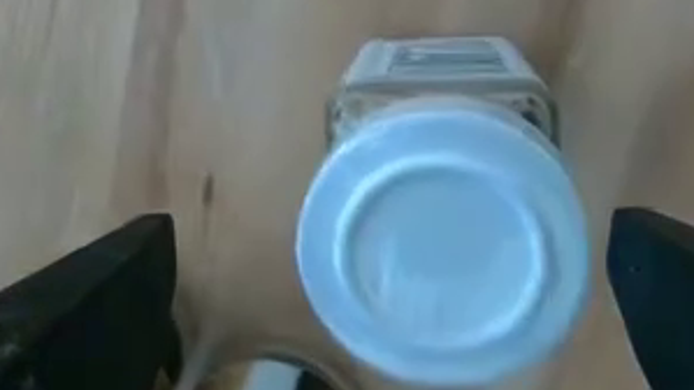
From the look of it, the surface at (128, 251) is 8.9 centimeters from the camera.
From the look of it, the surface at (242, 254) is 24.1 centimeters from the camera.
From the look of it, the surface at (200, 381) is 24.0 centimeters from the camera.
From the look of it, the surface at (244, 77) is 22.2 centimeters from the camera.
From the look of it, the surface at (321, 270) is 11.9 centimeters from the camera.
From the look of it, the surface at (609, 293) is 23.3 centimeters from the camera.
Seen from the camera, the surface at (488, 66) lies at a depth of 15.7 centimeters.
A string stretched from the surface at (200, 381) to the surface at (321, 270) would measure 13.6 centimeters.
